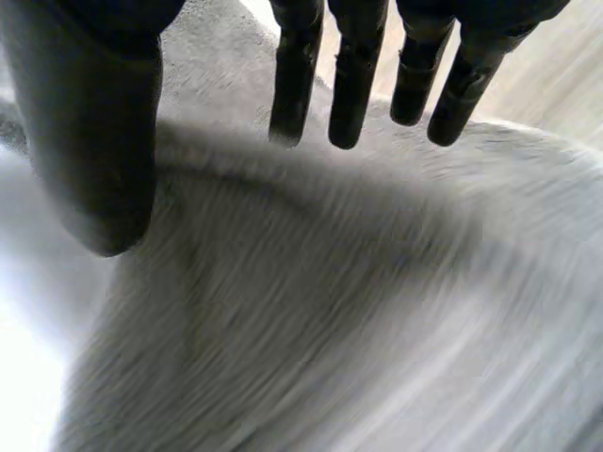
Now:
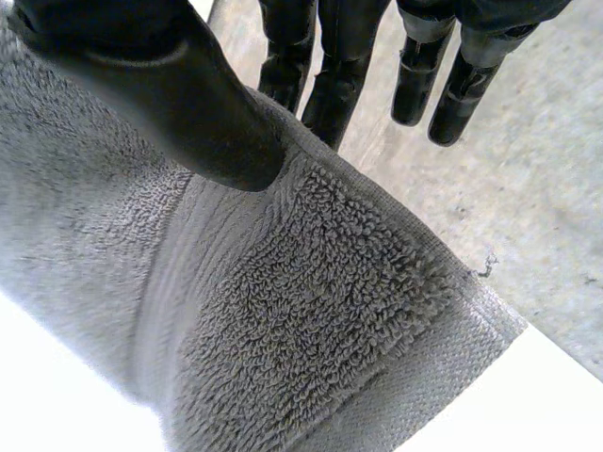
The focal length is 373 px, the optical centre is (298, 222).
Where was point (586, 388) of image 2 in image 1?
out of view
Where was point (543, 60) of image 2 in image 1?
out of view
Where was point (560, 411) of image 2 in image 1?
out of view
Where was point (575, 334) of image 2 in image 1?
out of view
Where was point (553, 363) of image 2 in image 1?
out of view
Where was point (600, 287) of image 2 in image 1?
out of view
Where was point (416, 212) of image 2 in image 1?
[458, 318]
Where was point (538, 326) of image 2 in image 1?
out of view
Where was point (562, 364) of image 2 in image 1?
out of view
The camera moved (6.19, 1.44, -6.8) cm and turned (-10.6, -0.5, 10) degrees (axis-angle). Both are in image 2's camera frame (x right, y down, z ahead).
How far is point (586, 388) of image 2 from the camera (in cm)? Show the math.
Match in image 1: out of view, so can't triangulate
Estimated depth ≈ 50.8 cm
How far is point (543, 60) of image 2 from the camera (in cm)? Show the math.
Match in image 1: out of view, so can't triangulate
Estimated depth ≈ 52.9 cm
